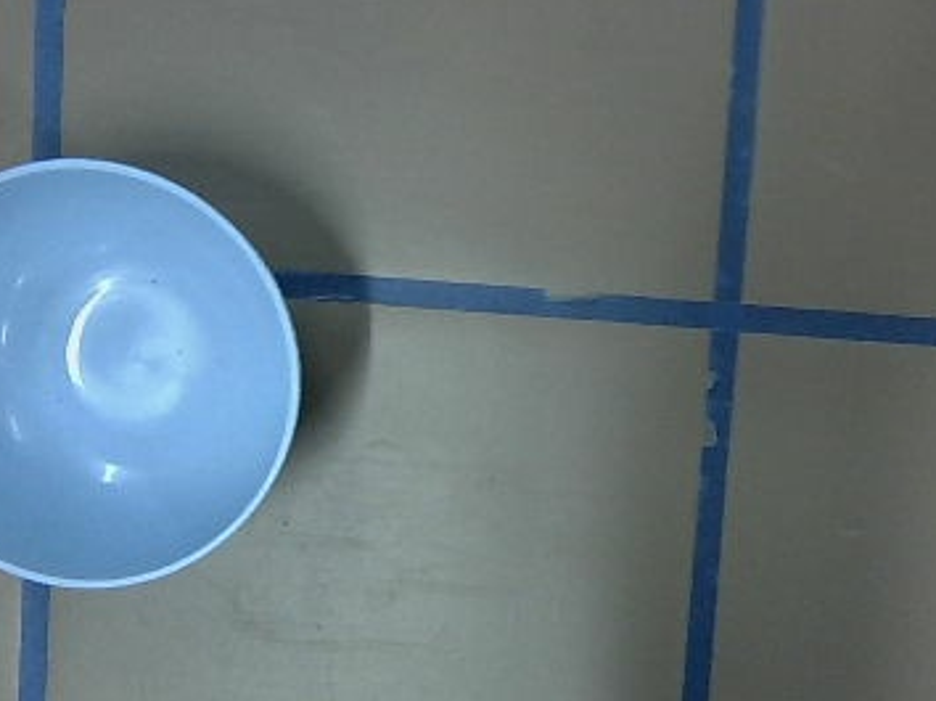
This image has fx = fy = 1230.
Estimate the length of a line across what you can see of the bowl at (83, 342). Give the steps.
True size ~ 13.5 cm
Edges: (83, 160), (83, 585)
Size in the image = 585 - 160 = 425 px
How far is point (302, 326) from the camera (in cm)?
43.8
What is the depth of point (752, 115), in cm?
42.6
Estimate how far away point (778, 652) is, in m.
0.445
